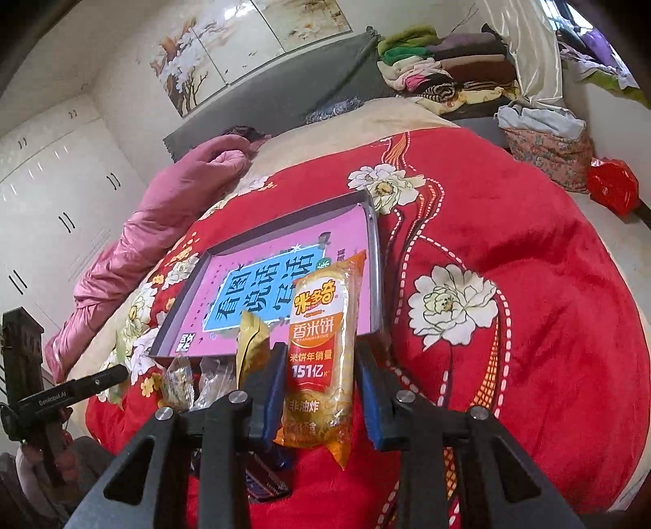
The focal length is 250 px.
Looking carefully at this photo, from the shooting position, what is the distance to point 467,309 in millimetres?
175

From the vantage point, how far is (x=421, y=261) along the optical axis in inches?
8.80

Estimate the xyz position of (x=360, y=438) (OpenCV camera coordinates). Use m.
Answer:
(0.025, 0.100, 0.139)

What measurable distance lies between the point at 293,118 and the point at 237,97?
0.584 metres

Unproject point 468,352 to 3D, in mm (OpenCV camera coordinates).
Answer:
(102, 47, 149)

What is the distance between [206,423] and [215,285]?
340 millimetres

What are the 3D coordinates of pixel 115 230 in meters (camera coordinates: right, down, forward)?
(-2.157, -0.560, 1.891)

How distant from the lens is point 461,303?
0.650 feet

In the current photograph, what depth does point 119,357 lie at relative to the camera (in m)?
0.355

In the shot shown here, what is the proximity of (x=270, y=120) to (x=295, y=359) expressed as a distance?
84.44 inches

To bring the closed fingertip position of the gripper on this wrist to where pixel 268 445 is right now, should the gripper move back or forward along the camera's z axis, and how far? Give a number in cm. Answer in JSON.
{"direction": "back", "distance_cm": 6.7}

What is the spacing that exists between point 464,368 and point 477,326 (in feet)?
0.116

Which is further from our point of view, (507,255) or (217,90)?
(217,90)

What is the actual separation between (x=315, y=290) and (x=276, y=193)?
0.489 metres

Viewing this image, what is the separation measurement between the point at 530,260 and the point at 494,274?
0.147ft

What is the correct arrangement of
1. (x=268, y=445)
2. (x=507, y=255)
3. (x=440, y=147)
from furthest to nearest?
(x=440, y=147), (x=507, y=255), (x=268, y=445)

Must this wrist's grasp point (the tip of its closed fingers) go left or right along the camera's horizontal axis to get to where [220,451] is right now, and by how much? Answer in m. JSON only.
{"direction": "left", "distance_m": 0.027}

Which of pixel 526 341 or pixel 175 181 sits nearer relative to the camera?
pixel 526 341

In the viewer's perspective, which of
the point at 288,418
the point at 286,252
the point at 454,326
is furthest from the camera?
the point at 286,252

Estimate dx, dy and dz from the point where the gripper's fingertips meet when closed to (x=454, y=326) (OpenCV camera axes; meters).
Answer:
(0.096, -0.005, 0.036)

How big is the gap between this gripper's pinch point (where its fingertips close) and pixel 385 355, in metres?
0.073

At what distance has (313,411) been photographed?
96 millimetres

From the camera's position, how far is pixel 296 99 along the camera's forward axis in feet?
5.181

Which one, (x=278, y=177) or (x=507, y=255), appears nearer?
(x=507, y=255)

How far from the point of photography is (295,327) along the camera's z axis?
0.403 ft

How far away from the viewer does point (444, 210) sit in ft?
0.802

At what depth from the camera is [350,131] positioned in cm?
81.8
